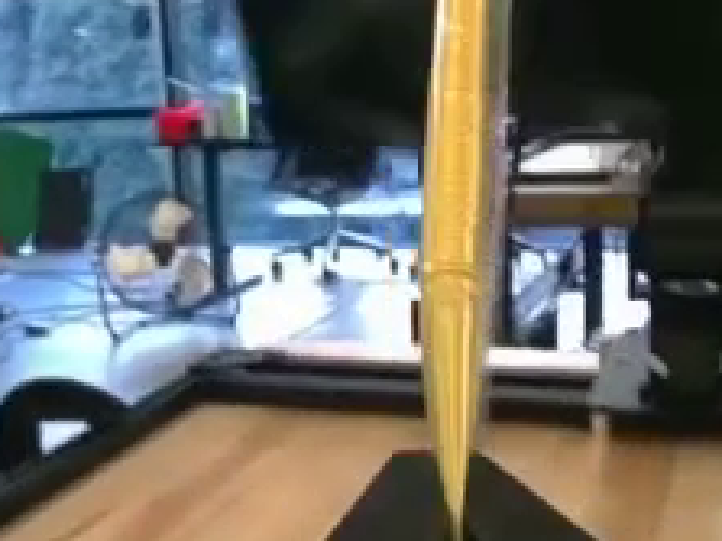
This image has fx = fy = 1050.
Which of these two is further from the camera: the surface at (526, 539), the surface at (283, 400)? The surface at (283, 400) is further away.
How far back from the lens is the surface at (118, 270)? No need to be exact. It's roughly 4.8 m from the lens.
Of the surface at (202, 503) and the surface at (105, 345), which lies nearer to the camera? The closer one is the surface at (202, 503).
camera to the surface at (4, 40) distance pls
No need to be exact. Roughly 5.3 m.
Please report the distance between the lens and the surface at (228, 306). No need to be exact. Its depth is about 4.7 m.
